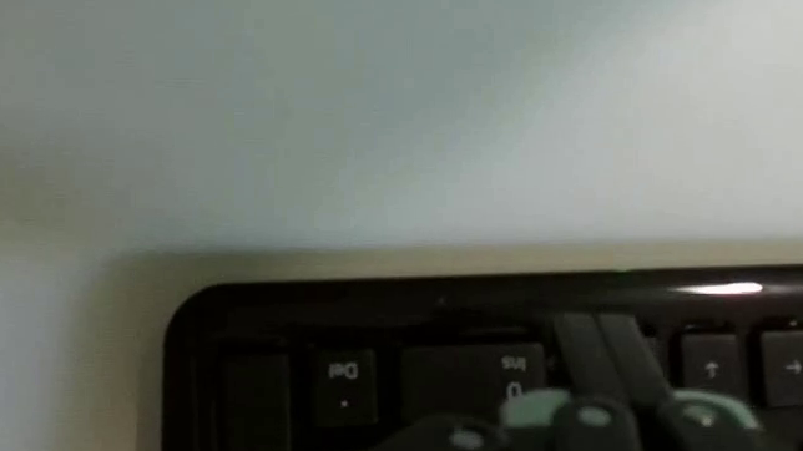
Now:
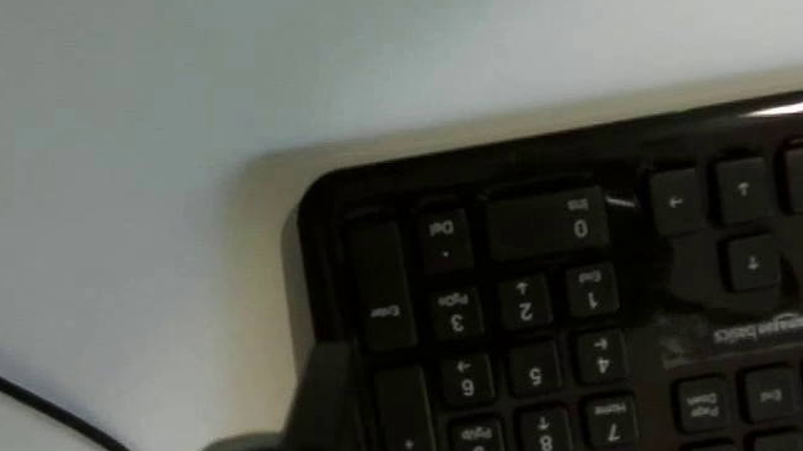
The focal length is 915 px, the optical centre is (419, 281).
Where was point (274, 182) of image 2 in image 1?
[150, 289]
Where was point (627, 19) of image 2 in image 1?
[590, 160]
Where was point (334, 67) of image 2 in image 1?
[242, 166]
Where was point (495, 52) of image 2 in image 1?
[435, 176]
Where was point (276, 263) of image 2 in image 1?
[131, 392]
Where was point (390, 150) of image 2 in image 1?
[296, 272]
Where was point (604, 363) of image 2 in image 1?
out of view
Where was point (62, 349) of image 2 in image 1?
out of view
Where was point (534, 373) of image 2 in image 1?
out of view
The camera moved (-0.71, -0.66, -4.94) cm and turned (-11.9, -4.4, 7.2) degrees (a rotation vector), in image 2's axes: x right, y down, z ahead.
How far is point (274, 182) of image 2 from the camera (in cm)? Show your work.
In image 1: (150, 289)
Lens distortion: small
With the camera's turn undone = (150, 289) rotated by (11.9, 4.4, -7.2) degrees = (212, 128)
Disparity in x = 212 − 274 = -62 px
Pixels from centre = 212 − 419 = -207 px
Depth = (focal length × move right − pixels from centre × move ahead) / disparity = (915 × (-0.71) − (-207) × (-4.94)) / (-62) = (-649.65 − 1022.58) / (-62) = -1672.23 / (-62) = 27.0 cm
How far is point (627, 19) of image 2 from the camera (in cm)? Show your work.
In image 1: (590, 160)
Lens distortion: small
With the camera's turn undone = (590, 160) rotated by (11.9, 4.4, -7.2) degrees = (645, -73)
Disparity in y = -73 − 19 = -92 px
Pixels from centre = -73 − 281 = -354 px
Depth = (focal length × move down − pixels from centre × move ahead) / disparity = (915 × (-0.66) − (-354) × (-4.94)) / (-92) = (-603.9 − 1748.76) / (-92) = -2352.66 / (-92) = 25.6 cm
